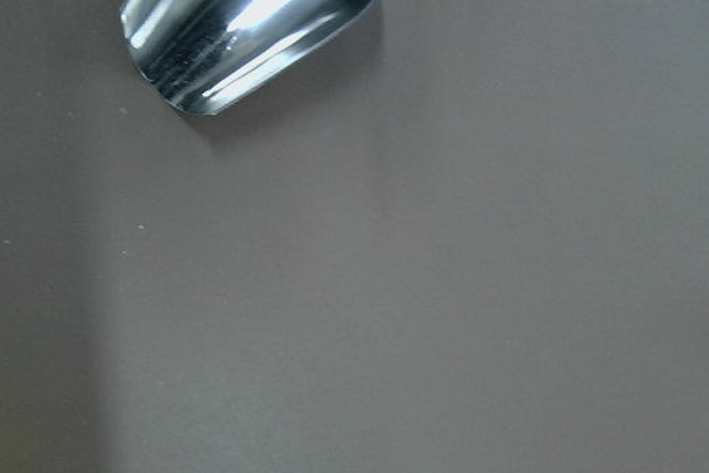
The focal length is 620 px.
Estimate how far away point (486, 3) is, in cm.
34.5
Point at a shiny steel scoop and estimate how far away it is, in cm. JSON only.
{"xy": [231, 3], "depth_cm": 31.1}
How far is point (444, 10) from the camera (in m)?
0.344
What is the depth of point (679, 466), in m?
0.378
